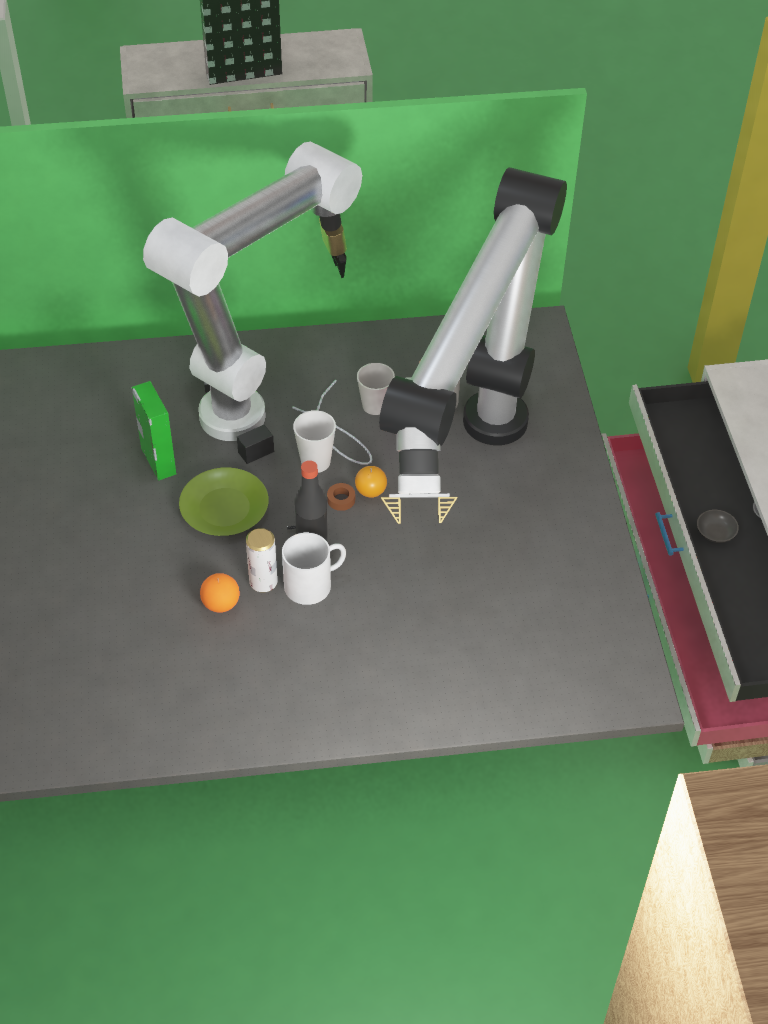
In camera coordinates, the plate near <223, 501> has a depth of 3.13 m.
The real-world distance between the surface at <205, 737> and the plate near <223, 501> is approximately 0.54 m.
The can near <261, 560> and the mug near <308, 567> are 0.14 m apart.
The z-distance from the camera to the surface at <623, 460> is 3.89 m.
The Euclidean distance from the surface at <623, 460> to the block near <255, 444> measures 1.11 m.
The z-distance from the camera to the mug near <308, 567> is 3.03 m.
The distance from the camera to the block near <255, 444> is 3.17 m.
